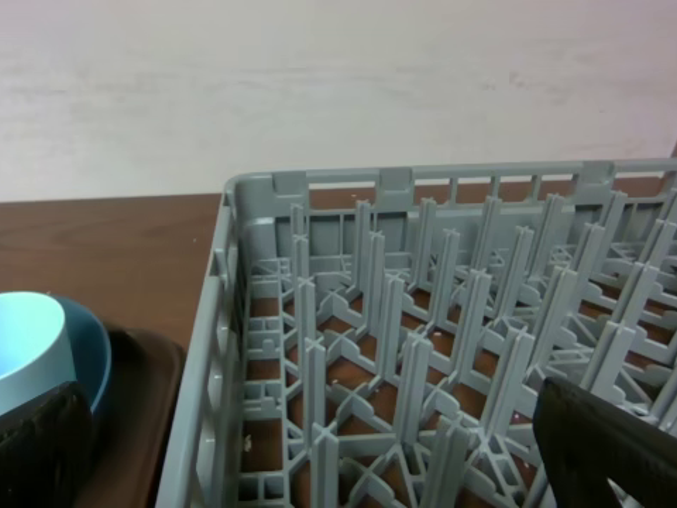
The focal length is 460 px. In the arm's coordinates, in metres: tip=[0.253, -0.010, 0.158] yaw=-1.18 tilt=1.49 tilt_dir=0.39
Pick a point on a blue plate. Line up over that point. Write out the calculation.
Blue plate: at (90, 347)
Going straight down, the gripper lands: below the image
Gap right in the image ≈ -0.146 m
Gap up in the image ≈ 0.166 m
Image right, in the arm's axes = (cos(yaw), sin(yaw)) = (cos(-1.18), sin(-1.18)) = (0.381, -0.925)
Image up, in the arm's axes = (-sin(yaw), cos(yaw)) = (0.925, 0.381)
Move = gap right × image right + gap up × image up = -0.146 × (0.381, -0.925) + 0.166 × (0.925, 0.381) = (0.098, 0.198) m
New position = tip + move = (0.253, -0.010) + (0.098, 0.198) = (0.351, 0.188) m
Length of the move = √(0.098² + 0.198²) = 0.221 m
Lined up to begin with (within 0.02 m)? 0.221 ≥ 0.02, so no
